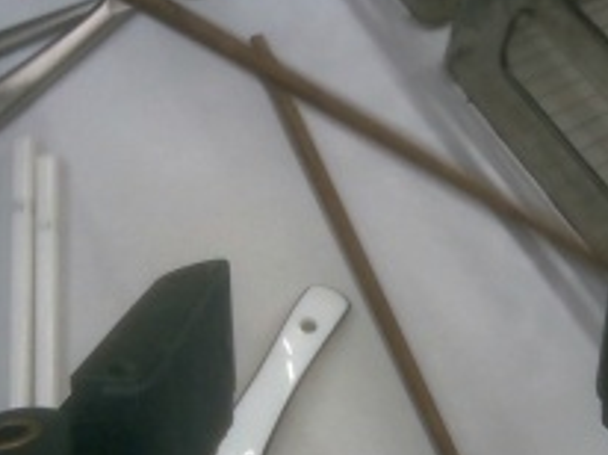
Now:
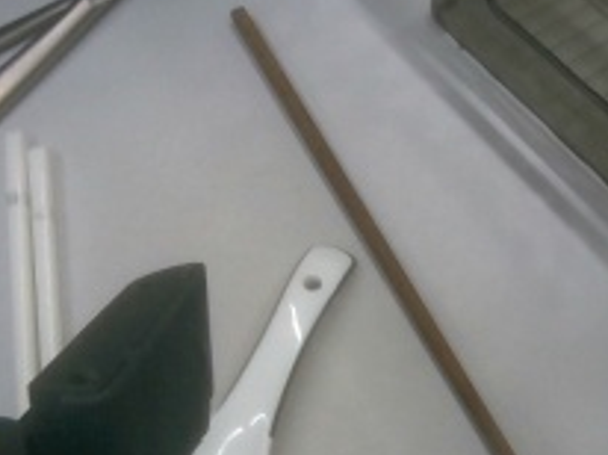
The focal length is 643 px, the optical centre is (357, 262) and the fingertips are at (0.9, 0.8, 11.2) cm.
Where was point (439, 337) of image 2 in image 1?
[423, 389]
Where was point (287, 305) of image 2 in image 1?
[283, 344]
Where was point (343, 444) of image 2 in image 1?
out of view
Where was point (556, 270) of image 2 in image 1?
[538, 332]
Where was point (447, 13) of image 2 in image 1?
[458, 64]
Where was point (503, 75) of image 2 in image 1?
[506, 134]
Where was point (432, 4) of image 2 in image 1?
[446, 54]
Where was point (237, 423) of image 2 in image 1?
out of view
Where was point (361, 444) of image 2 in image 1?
out of view
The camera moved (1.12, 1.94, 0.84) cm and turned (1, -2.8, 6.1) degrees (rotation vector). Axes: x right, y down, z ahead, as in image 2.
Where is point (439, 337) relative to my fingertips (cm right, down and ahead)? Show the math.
Same point in image 1: (423, 389)
Lens distortion: small
Corrected for the turn = (423, 389) rotated by (-1, 2.8, -6.1) degrees = (469, 392)
Disparity in y = 392 - 337 = 55 px
Pixels from centre = 392 - 262 = 130 px
Depth = (focal length × move down - pixels from centre × move ahead) / disparity = (643 × 1.94 - 130 × 0.84) / 55 = (1247.42 - 109.2) / 55 = 1138.22 / 55 = 20.7 cm
Right of the camera = (x - centre x) × depth / focal length = (439 - 357) × 20.7 / 643 = 2.6 cm
Down from the camera = (y - centre y) × depth / focal length = (337 - 262) × 20.7 / 643 = 2.4 cm
Offset = (right, down, depth) - fingertips = (2.6, 2.4, 20.7) - (0.9, 0.8, 11.2) = (1.7, 1.6, 9.5) cm
Would the fingertips close on that exact spot? no
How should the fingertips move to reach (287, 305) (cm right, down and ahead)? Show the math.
Same point in image 1: (283, 344)
Lens distortion: small
Corrected for the turn = (283, 344) rotated by (-1, 2.8, -6.1) degrees = (324, 361)
Disparity in y = 361 - 305 = 56 px
Pixels from centre = 361 - 262 = 99 px
Depth = (focal length × move down - pixels from centre × move ahead) / disparity = (643 × 1.94 - 99 × 0.84) / 56 = (1247.42 - 83.16) / 56 = 1164.26 / 56 = 20.8 cm
Right of the camera = (x - centre x) × depth / focal length = (287 - 357) × 20.8 / 643 = -2.3 cm
Down from the camera = (y - centre y) × depth / focal length = (305 - 262) × 20.8 / 643 = 1.4 cm
Offset = (right, down, depth) - fingertips = (-2.3, 1.4, 20.8) - (0.9, 0.8, 11.2) = (-3.2, 0.6, 9.6) cm
Would the fingertips close on that exact spot? no
